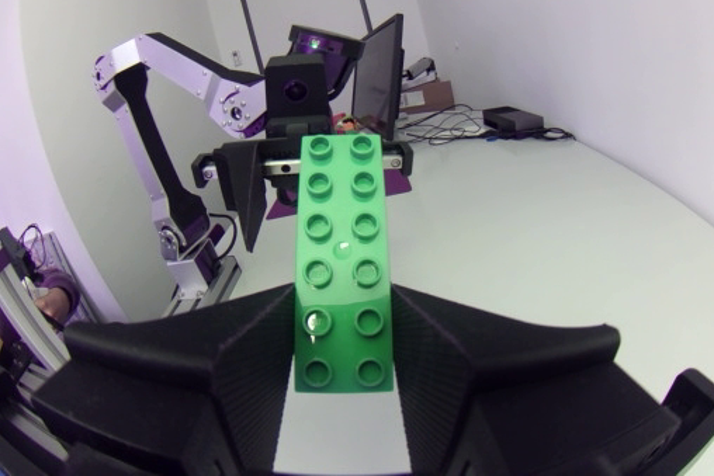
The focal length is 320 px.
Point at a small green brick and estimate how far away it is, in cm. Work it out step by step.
Location: (342, 273)
Edges: (297, 263), (388, 263)
Apparent size = 388 - 297 = 91 px
Actual size ≈ 3.1 cm
Depth = focal length * actual size / apparent size = 320 * 3.1 / 91 = 10.9 cm
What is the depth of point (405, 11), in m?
2.29
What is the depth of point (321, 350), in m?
0.10
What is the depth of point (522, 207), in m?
0.53
